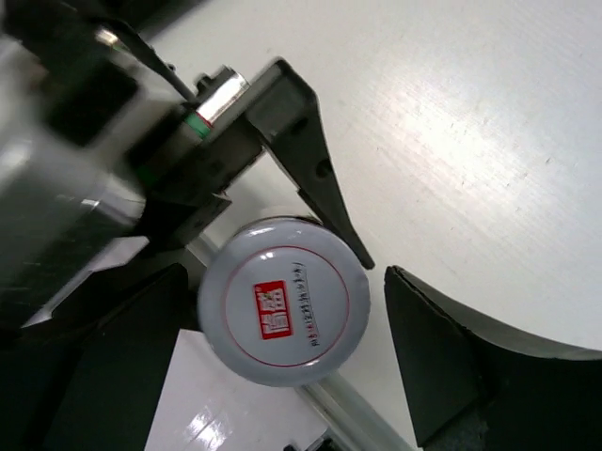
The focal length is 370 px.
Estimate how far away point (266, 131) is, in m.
0.11
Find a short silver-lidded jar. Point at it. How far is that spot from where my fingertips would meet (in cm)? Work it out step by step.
Where the fingertips would meet: pixel (285, 272), depth: about 14.9 cm
Short silver-lidded jar: pixel (282, 311), depth: about 13.4 cm
Forward = object depth - fingertip depth = 13.4 - 14.9 = -1.5 cm
Right of the fingertips: about 0.0 cm
Down from the fingertips: about 1.3 cm
Total distance = sqrt(forward^2 + right^2 + down^2) = sqrt((-1.5)^2 + 0.0^2 + 1.3^2) = 2.0 cm
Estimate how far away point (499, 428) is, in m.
0.07
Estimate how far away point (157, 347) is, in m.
0.12
